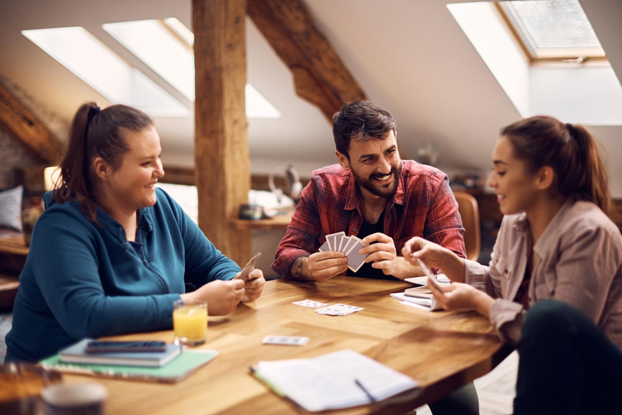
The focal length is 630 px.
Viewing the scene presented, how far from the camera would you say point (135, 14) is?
5.71 meters

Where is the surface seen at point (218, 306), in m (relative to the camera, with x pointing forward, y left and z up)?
(1.74, 0.26, -0.27)

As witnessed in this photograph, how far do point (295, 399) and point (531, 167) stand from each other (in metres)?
0.87

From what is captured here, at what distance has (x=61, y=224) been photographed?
1663mm

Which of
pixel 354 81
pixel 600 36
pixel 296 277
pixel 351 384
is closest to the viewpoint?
pixel 351 384

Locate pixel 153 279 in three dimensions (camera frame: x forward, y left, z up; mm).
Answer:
(1839, 458, -211)

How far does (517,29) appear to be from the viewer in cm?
492

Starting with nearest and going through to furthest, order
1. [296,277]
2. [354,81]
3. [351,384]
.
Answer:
[351,384] < [296,277] < [354,81]

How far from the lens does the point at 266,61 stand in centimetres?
594

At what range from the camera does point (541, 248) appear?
164 centimetres

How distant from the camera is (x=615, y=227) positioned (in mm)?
1582

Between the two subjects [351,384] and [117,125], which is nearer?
[351,384]

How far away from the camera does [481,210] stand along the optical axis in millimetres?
6086

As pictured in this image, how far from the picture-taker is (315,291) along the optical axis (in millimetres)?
2145

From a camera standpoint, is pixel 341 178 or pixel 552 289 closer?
pixel 552 289

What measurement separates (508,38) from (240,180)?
7.79 ft

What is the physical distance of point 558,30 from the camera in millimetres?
4801

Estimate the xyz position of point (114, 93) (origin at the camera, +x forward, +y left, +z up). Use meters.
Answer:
(7.77, 2.41, 1.41)

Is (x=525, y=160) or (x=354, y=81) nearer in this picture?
(x=525, y=160)

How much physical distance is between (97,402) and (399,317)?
99cm

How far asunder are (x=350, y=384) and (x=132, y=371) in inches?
18.4

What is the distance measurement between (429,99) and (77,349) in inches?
176

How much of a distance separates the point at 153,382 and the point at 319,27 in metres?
4.45
